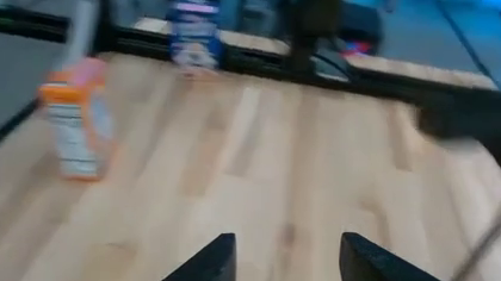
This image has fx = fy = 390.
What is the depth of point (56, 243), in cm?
38.8
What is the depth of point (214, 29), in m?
0.61
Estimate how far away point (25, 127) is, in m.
0.52
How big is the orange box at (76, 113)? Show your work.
Actual size ≈ 12.6 cm
Opposite edges: (71, 66), (85, 178)
Size in pixels = √((85 − 71)² + (178 − 66)²) = 113 px
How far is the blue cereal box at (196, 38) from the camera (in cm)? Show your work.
Actual size ≈ 7.6 cm
Opposite edges: (171, 38), (218, 38)
Size in pixels = 218 − 171 = 47 px
Depth = focal length × actual size ÷ size in pixels = 390 × 7.6 ÷ 47 = 63.1 cm
